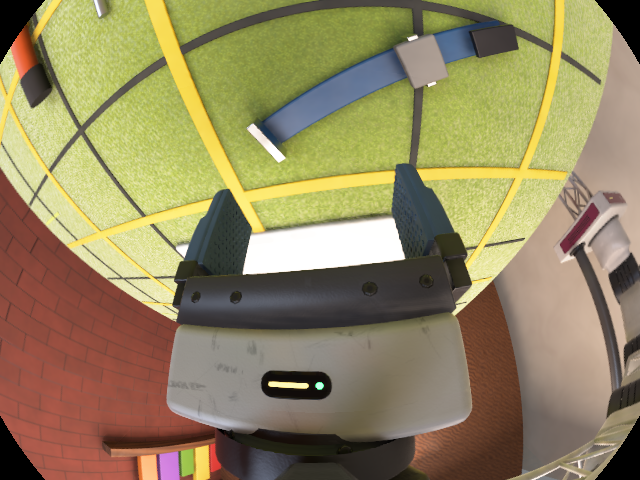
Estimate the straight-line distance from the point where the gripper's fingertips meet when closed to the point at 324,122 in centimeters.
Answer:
7.9

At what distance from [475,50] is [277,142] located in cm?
17.3

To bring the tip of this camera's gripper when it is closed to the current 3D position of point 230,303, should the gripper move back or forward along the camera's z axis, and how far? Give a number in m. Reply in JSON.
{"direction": "back", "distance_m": 0.062}

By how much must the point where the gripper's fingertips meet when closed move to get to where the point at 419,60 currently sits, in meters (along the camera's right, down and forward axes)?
(0.068, -0.091, -0.031)

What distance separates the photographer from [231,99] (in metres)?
0.140

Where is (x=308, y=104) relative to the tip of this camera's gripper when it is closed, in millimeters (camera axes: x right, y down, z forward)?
(-5, -77, 15)

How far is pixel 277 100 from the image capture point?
0.476ft

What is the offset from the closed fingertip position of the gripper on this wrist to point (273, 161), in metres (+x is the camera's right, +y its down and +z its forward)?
(-0.040, -0.048, 0.063)

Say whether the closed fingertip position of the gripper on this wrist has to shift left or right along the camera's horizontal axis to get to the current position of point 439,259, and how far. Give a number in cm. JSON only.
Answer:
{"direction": "right", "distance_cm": 4.2}

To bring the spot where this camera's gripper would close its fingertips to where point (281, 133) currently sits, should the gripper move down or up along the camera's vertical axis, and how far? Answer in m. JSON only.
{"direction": "up", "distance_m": 0.062}

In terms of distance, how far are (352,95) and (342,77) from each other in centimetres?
1.6

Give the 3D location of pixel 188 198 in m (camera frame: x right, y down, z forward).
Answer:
(-0.153, -0.048, 0.221)

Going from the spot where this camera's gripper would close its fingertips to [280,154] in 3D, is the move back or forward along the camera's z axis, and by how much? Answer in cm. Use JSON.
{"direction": "forward", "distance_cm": 3.4}

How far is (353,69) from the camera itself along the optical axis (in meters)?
0.121

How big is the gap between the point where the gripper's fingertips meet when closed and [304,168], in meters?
0.083

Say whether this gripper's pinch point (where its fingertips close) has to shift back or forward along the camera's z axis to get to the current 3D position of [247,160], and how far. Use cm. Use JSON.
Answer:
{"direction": "forward", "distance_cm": 6.0}

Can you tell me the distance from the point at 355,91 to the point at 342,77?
15 millimetres

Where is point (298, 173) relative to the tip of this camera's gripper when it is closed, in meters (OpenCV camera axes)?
(-0.017, -0.039, 0.075)

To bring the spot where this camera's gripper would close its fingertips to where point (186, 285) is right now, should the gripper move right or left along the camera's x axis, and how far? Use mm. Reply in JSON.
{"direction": "left", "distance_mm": 49}

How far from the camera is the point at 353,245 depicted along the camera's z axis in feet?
0.928
